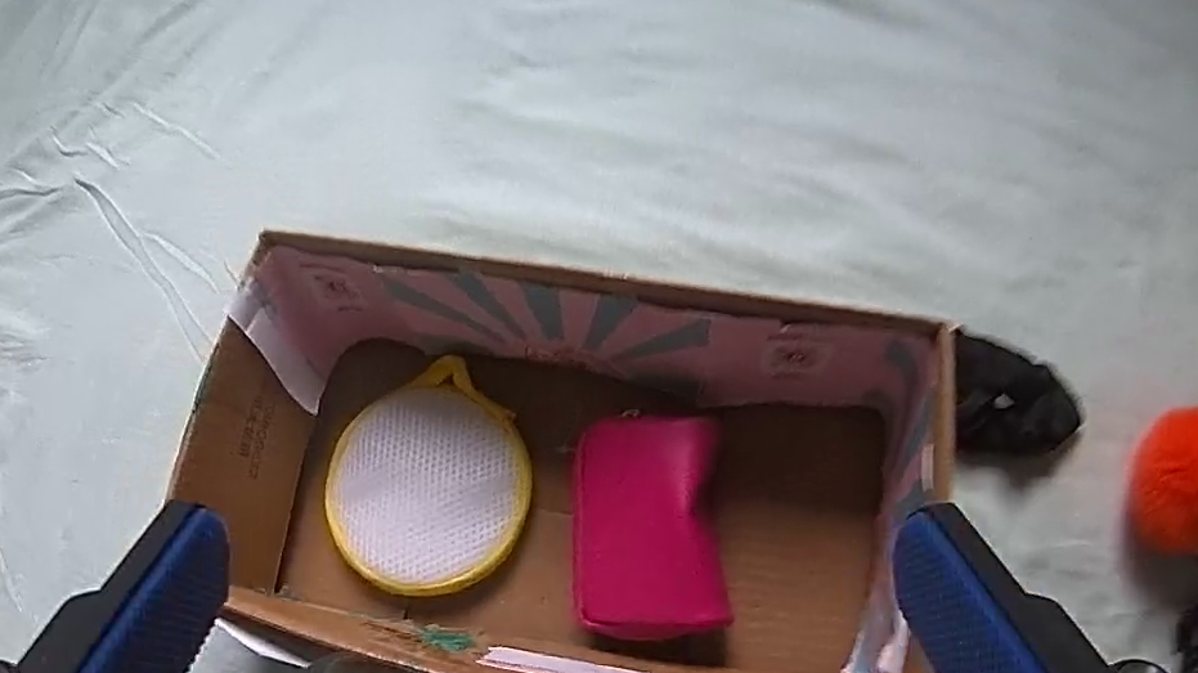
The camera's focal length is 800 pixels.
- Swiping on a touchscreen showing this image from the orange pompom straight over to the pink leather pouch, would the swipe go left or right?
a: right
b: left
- b
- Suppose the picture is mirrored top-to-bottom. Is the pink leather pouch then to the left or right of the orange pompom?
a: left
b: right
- a
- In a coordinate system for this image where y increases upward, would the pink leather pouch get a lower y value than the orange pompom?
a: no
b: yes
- b
